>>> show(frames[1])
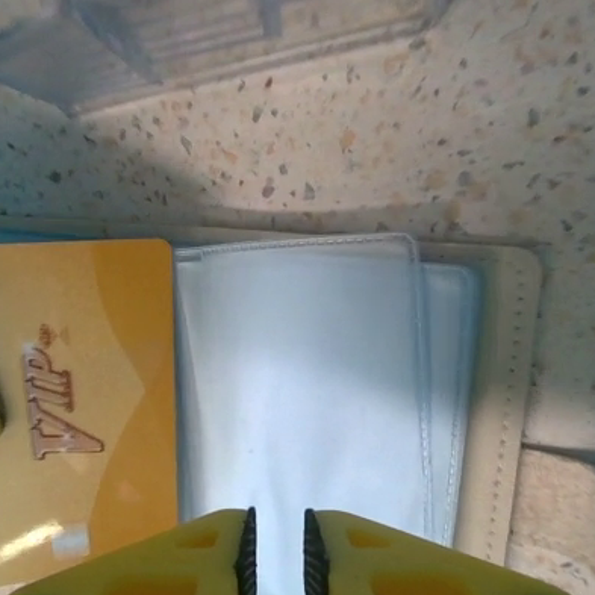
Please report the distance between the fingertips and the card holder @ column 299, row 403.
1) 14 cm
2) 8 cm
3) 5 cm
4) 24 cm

3

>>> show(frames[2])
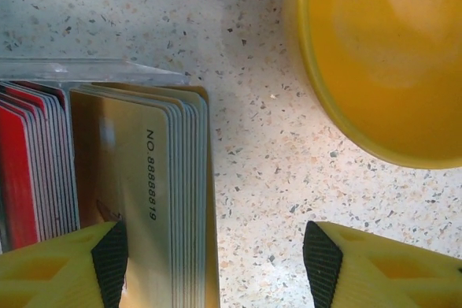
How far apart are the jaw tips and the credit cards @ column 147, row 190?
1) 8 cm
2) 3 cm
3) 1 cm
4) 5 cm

2

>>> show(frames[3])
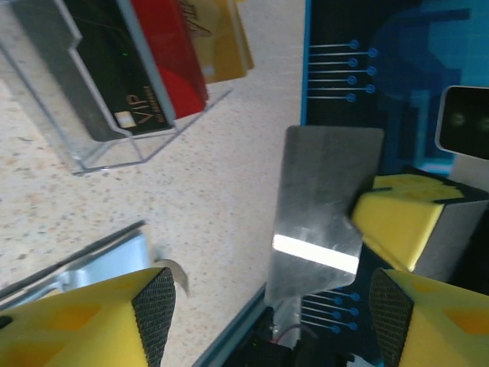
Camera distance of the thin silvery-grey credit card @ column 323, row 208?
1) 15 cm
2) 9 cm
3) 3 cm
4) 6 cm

1

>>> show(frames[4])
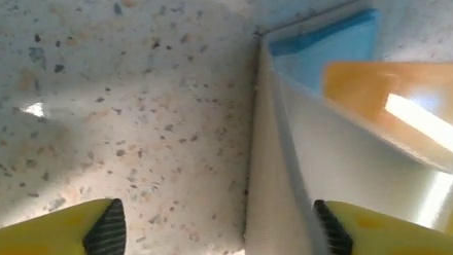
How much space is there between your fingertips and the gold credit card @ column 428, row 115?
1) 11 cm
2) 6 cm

2

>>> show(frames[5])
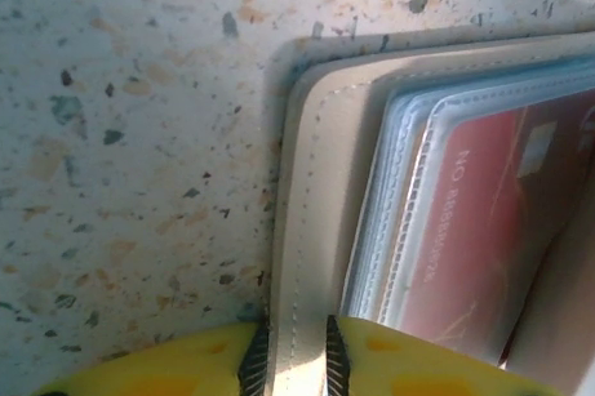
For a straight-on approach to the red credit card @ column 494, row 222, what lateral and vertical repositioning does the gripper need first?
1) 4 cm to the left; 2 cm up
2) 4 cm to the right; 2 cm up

2

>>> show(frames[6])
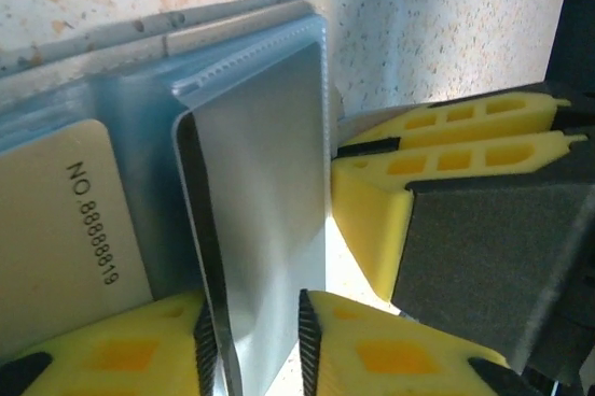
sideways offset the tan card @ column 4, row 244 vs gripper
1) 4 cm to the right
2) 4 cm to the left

2

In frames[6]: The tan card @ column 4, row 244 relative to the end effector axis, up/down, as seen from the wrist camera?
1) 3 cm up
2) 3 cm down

1

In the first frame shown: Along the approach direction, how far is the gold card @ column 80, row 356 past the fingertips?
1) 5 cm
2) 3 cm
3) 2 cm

1

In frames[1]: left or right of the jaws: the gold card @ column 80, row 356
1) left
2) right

1

